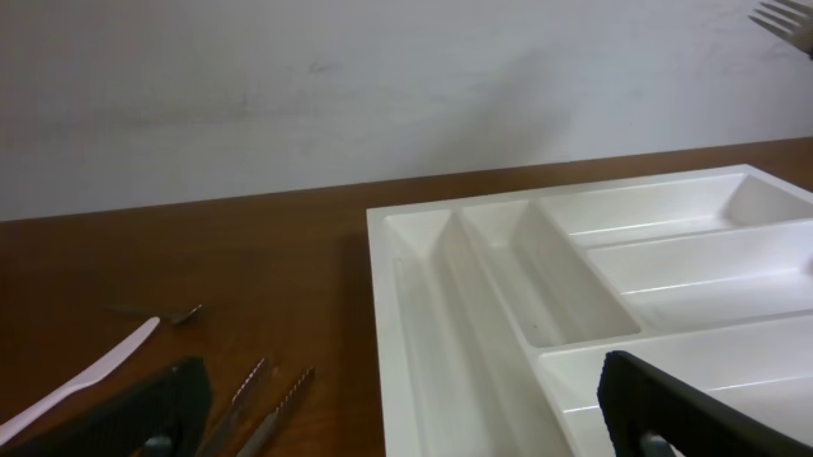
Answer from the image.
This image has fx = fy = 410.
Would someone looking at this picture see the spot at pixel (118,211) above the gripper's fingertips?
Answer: yes
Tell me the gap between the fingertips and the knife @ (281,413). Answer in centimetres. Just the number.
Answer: 23
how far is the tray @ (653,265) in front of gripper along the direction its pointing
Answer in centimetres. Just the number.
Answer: 24
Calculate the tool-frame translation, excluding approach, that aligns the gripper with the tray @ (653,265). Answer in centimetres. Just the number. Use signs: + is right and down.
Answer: (22, 12)
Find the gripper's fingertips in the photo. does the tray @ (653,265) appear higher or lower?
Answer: higher
